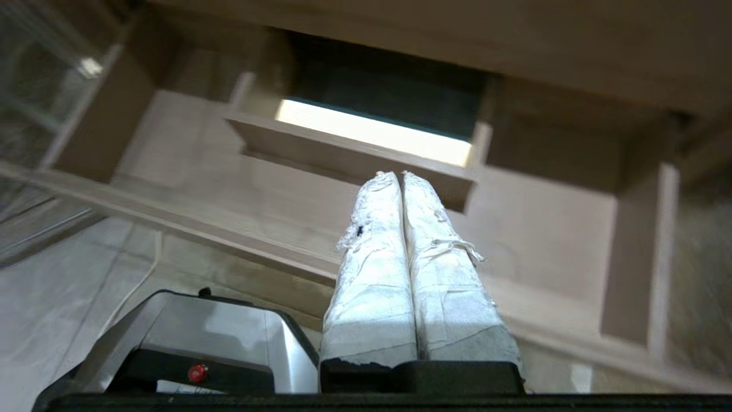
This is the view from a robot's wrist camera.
> Work out how much farther the spot at pixel (434, 142) lies from the camera than the spot at pixel (342, 150) does. Give it in meters.
about 0.128 metres
> Nearer to camera: the spot at pixel (490, 40), or the spot at pixel (149, 187)?
the spot at pixel (490, 40)
> is the spot at pixel (303, 375) behind the spot at pixel (639, 83) depth-wise
yep
> Estimate the camera's range to the spot at pixel (214, 320). Give it in meters.
about 0.584 metres
> What is the direct line distance between the spot at pixel (342, 150) and the spot at pixel (490, 40)? Give it in meters.
about 0.241 metres
> Please estimate how far the spot at pixel (639, 83) lies from the spot at pixel (434, 142). Give it in meters.
about 0.307 metres
> Calculate the distance from the spot at pixel (214, 320) to the spot at pixel (303, 375). Give it in meters.
about 0.164 metres
